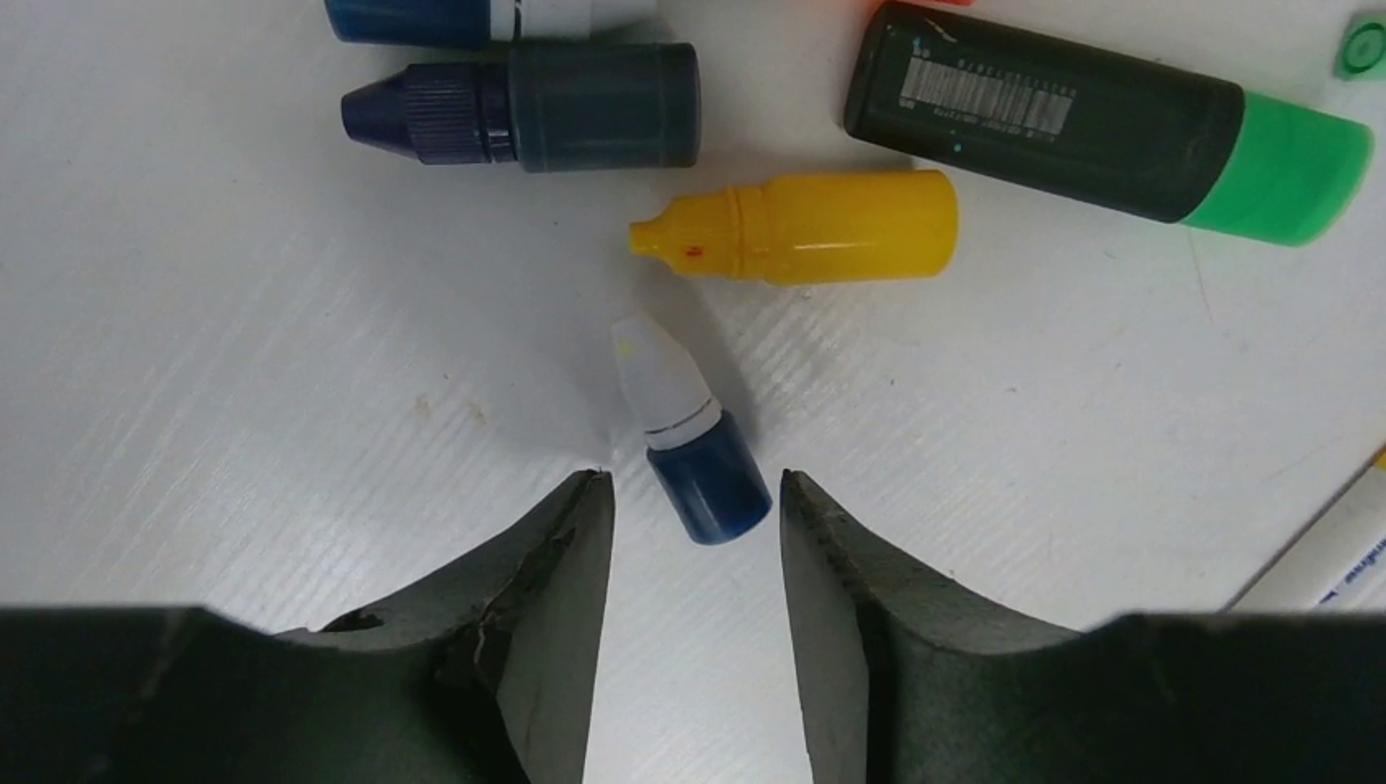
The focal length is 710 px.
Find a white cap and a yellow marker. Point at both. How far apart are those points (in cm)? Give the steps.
White cap: at (675, 407), depth ≈ 13.9 cm
Yellow marker: at (811, 227), depth ≈ 12.5 cm
Gap across the image ≈ 4.0 cm
Depth gap = 13.9 - 12.5 = 1.4 cm
Distance = √(gap across the image² + depth gap²) = √(4.0² + 1.4²) = 4.2 cm
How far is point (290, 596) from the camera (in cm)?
15.7
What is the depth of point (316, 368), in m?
0.14
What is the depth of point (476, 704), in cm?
6.0
